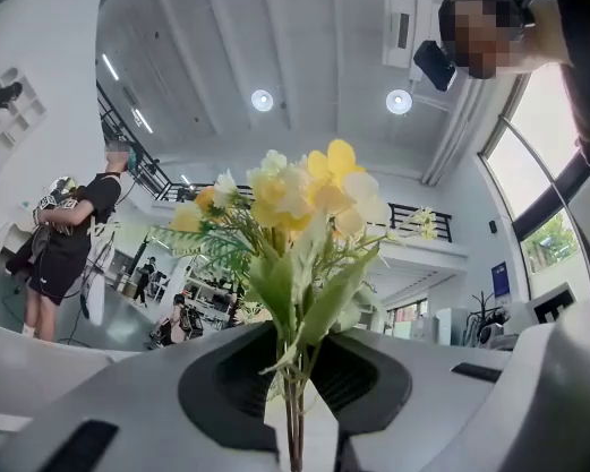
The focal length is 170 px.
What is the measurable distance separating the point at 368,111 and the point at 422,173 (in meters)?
2.120

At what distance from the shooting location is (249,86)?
3741 millimetres

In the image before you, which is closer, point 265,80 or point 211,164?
point 265,80

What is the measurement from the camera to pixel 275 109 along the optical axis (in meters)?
4.276

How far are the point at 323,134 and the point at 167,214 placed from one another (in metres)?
4.923

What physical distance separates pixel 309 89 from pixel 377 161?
2.571 metres

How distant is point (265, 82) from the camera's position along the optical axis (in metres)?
3.610

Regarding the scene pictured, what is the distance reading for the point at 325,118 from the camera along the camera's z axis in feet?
13.940

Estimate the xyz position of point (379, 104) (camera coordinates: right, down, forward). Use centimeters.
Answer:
(213.2, -327.2, 342.6)

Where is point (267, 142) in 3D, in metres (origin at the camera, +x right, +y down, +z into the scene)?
(-0.821, -2.904, 4.858)

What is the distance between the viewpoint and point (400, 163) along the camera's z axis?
3.936 meters

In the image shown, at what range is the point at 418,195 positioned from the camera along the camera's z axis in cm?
359.8

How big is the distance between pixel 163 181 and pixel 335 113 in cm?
548.0

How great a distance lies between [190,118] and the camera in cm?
452.8

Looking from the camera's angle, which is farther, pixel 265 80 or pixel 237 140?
pixel 237 140

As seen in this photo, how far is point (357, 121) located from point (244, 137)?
3.512m

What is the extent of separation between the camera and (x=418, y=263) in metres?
2.530

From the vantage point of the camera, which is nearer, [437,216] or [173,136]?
[437,216]

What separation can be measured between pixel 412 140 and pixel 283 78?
148.36 inches

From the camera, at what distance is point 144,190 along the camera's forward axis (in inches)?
146.27

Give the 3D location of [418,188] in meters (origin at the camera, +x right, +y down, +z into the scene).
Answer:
(3.055, -1.180, 3.669)
